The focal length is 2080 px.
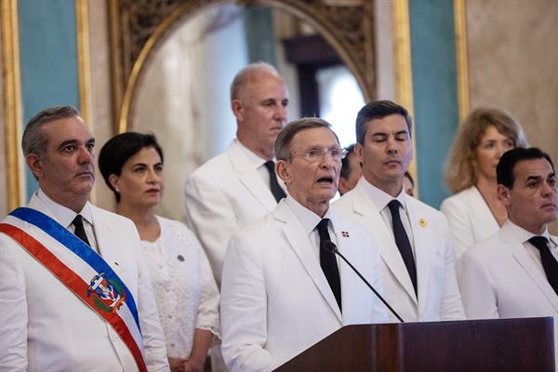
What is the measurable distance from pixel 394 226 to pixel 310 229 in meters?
0.76

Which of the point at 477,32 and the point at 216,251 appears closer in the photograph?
the point at 216,251

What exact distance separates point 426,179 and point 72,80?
2.29 metres

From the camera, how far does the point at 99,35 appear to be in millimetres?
10937

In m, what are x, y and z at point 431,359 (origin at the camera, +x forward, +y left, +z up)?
(5.51, -0.40, -0.46)

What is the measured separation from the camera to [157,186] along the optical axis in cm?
812

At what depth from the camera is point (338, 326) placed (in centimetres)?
650

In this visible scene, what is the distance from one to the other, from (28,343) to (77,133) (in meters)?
0.80

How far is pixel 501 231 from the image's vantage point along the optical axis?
26.3 feet

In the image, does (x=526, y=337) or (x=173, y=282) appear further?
(x=173, y=282)

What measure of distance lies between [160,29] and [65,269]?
515 cm

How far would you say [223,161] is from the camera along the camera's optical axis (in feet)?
28.5

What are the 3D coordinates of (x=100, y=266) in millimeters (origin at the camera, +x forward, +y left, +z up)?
(6434, 552, -249)

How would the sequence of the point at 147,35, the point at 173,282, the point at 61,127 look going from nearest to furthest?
1. the point at 61,127
2. the point at 173,282
3. the point at 147,35

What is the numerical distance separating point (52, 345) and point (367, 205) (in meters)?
1.80

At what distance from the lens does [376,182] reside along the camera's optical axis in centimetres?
755

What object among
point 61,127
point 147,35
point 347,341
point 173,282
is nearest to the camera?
point 347,341

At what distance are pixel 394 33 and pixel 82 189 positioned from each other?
5.60m

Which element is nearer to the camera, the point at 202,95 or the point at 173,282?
the point at 173,282

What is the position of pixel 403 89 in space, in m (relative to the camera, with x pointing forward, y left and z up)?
(11.77, -0.70, 0.55)

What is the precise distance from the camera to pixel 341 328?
18.0ft

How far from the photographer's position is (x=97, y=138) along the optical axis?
10734 millimetres

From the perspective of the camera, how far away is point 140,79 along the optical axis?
1114cm
